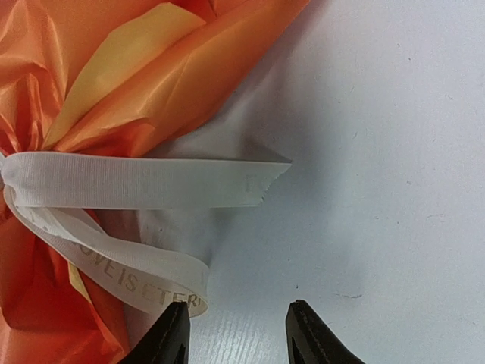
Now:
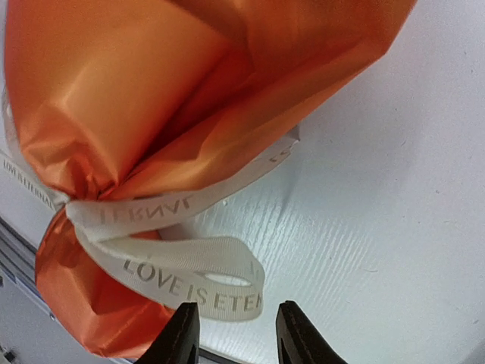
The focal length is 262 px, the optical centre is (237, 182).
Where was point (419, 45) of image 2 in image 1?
[351, 45]
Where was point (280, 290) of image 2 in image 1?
[238, 338]
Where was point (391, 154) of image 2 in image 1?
[344, 147]
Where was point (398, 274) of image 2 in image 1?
[390, 294]
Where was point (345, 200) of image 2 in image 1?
[301, 207]
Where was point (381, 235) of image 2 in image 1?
[355, 246]
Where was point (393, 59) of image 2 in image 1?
[327, 58]
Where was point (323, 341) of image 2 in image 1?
on the gripper
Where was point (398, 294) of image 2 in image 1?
[396, 322]
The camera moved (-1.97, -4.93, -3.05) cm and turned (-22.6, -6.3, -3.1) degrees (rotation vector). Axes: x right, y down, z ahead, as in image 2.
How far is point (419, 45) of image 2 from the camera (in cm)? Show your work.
In image 1: (351, 45)
Lens distortion: too large to triangulate
Depth by eye ≈ 12.4 cm
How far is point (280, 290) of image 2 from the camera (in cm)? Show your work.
In image 1: (238, 338)
Lens distortion: too large to triangulate
Depth by eye ≈ 18.6 cm
